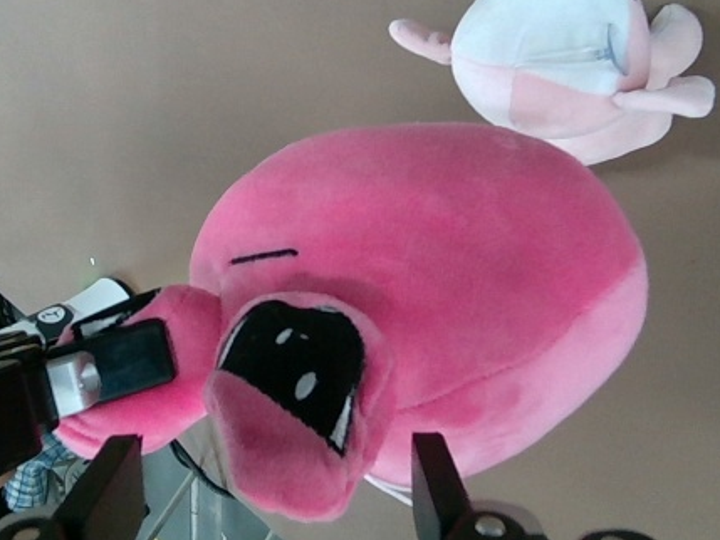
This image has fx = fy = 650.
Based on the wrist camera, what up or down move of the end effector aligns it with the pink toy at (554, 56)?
up: 12.3 cm

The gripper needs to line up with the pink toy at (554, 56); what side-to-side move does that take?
right: 12.9 cm

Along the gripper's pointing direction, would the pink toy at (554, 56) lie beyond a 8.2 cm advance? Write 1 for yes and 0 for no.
1

